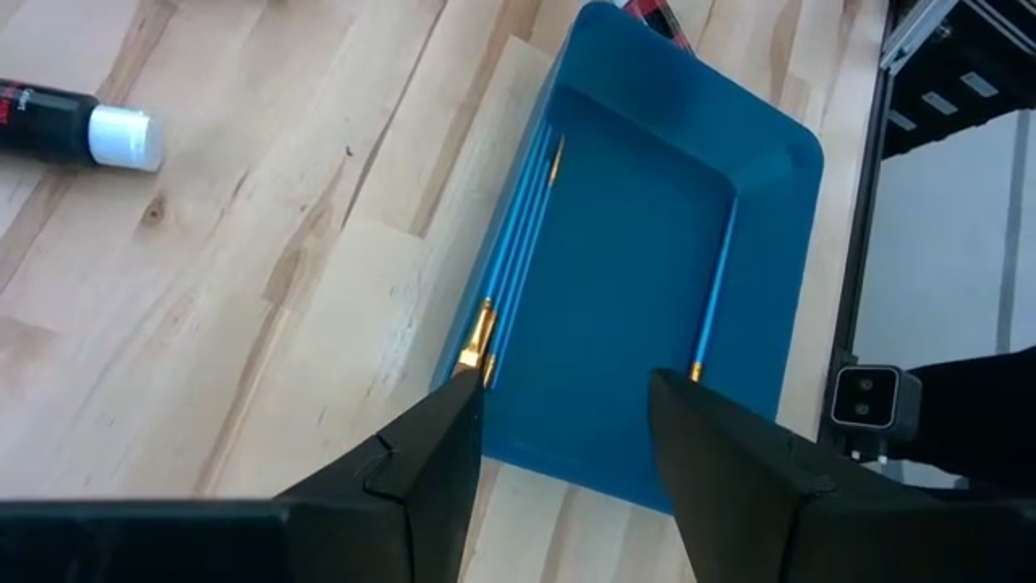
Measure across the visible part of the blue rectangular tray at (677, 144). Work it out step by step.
True size ~ 26.0 cm
Opposite edges: (571, 480), (724, 78)
Size in the image = sqrt((724 - 571)**2 + (480 - 78)**2) = 430 px
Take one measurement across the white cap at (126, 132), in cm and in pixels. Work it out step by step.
True size ~ 2.5 cm
Opposite edges: (122, 165), (129, 111)
Size in the image = sqrt((129 - 122)**2 + (165 - 111)**2) = 54 px
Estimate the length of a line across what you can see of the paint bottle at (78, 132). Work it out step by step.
True size ~ 3.1 cm
Opposite edges: (73, 162), (86, 94)
Size in the image = sqrt((86 - 73)**2 + (162 - 94)**2) = 69 px
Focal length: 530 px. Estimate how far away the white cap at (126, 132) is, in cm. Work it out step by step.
Depth = focal length * true size / size in the image = 530 * 2.5 / 54 = 24.5 cm
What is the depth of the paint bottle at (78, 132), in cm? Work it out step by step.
Depth = focal length * true size / size in the image = 530 * 3.1 / 69 = 23.8 cm
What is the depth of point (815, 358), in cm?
39.8
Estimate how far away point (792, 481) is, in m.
0.062
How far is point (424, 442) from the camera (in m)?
0.071
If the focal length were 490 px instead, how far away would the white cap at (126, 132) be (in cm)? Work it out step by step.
Depth = focal length * true size / size in the image = 490 * 2.5 / 54 = 22.7 cm
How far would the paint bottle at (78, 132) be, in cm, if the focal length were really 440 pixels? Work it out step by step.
Depth = focal length * true size / size in the image = 440 * 3.1 / 69 = 19.8 cm
